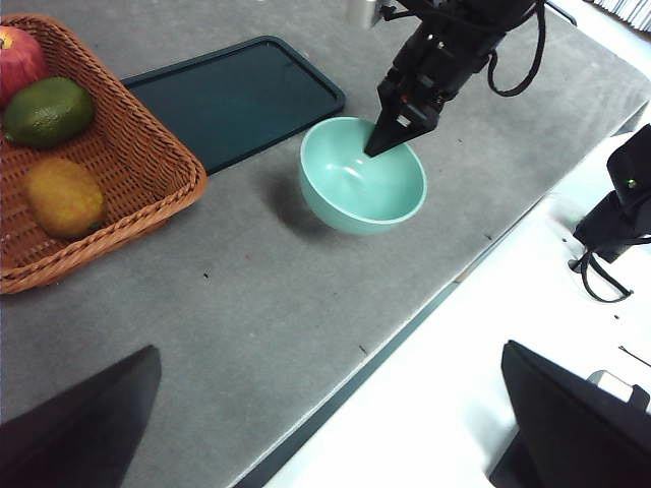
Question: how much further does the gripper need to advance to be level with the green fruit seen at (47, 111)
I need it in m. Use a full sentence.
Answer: The forward distance from the fingertips along the gripper's pointing direction to the green fruit seen at (47, 111) is 0.324 meters.

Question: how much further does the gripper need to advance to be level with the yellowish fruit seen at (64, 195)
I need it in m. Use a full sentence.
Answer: The forward distance from the fingertips along the gripper's pointing direction to the yellowish fruit seen at (64, 195) is 0.256 meters.

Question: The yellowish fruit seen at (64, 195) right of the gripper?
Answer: No.

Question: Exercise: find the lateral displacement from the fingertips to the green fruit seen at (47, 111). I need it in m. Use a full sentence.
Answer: Laterally, the green fruit seen at (47, 111) lies away from the gripper tips by 0.256 meters left.

